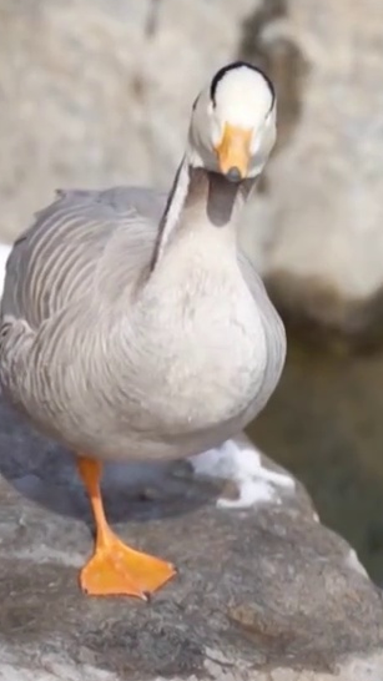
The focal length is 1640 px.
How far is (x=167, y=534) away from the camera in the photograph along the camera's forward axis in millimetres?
2686

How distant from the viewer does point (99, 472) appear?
2.57 m

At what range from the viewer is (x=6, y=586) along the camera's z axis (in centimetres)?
246

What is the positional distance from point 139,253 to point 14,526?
1.63 feet

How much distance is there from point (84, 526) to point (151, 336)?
20.7 inches

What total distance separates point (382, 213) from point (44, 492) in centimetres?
238

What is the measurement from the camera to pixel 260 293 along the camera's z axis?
2431 mm

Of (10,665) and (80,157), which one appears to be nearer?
(10,665)

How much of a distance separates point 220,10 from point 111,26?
0.32 m

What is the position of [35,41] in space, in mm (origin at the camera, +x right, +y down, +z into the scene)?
(-456, -872, 4760)

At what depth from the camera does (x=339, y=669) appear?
2.39 m

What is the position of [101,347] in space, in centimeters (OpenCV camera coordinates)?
(-13, 1, 230)

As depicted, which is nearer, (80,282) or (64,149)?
(80,282)

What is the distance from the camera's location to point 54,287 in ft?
8.21

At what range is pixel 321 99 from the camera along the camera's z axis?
4765 millimetres

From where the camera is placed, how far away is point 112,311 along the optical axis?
7.62ft

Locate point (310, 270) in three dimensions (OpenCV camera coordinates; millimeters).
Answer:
(355, -211, 4912)

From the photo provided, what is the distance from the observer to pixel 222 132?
6.71ft

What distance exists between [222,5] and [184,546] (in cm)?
242

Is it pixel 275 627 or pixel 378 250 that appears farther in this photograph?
pixel 378 250

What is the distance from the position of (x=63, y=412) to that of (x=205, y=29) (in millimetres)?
2551
